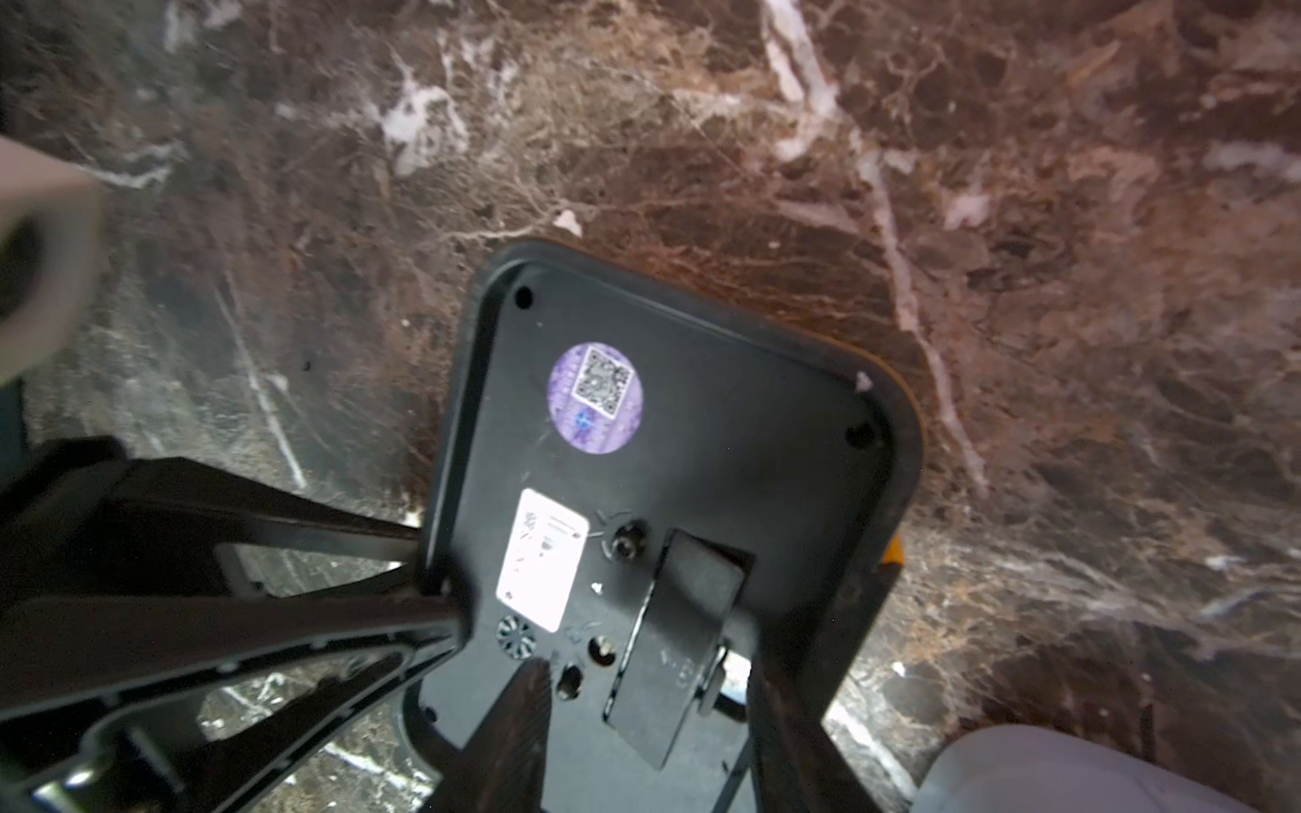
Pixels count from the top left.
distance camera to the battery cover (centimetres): 10.5
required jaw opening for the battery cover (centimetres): 2.0
